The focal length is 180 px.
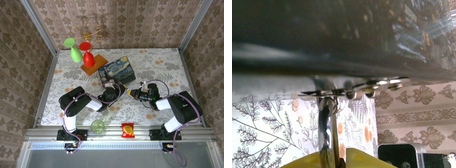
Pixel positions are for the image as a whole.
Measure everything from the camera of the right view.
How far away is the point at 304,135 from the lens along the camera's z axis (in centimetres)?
20.3

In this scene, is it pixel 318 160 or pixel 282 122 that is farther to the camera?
pixel 282 122

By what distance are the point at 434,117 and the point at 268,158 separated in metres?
0.570

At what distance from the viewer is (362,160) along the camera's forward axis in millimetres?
77

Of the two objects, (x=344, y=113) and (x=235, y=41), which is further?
(x=344, y=113)

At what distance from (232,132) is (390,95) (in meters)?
0.601

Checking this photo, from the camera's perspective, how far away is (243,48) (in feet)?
0.092

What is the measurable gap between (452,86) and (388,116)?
0.734ft

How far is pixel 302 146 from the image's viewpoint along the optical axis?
19.6cm

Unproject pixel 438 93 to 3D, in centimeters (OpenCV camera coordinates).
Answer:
(30.8, 3.1, 61.5)

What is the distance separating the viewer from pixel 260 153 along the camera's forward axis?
0.140 metres

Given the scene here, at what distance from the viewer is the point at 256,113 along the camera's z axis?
0.472 feet

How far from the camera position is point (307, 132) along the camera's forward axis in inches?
8.30

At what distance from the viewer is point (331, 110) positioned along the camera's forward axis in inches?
2.49

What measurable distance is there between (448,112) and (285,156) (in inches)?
22.28

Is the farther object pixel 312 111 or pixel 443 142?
pixel 443 142

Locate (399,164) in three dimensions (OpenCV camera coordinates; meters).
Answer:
(0.053, 0.078, 0.175)

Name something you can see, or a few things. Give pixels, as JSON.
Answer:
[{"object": "hasp", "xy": [346, 91]}, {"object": "shackle", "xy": [325, 125]}]
